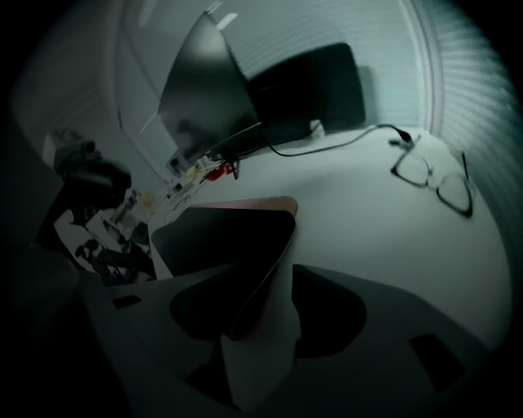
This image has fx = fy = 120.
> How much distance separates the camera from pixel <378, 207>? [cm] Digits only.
13
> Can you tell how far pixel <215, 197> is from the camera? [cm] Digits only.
39
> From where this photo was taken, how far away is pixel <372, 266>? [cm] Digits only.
9
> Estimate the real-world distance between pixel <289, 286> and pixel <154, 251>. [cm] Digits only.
49
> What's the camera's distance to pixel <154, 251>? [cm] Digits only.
34
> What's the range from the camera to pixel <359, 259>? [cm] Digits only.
10
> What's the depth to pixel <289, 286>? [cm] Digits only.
12
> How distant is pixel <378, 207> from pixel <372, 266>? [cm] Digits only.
8
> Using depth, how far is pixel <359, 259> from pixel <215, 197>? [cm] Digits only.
39
